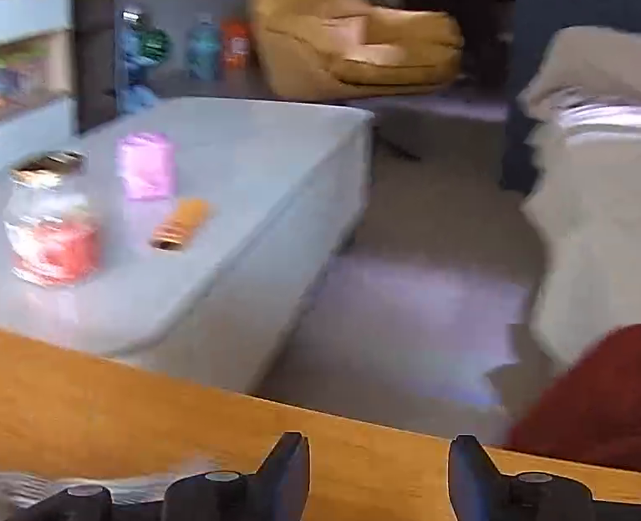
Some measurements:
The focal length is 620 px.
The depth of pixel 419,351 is 1.27 metres.
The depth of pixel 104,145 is 1.19 metres.
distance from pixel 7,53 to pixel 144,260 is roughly 2.22 metres
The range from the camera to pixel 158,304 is 0.66 metres.
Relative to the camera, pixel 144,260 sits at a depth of 0.74 metres.
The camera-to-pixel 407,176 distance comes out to 2.22 metres.
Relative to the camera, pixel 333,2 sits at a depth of 2.40 metres.
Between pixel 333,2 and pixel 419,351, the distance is 1.69 metres.
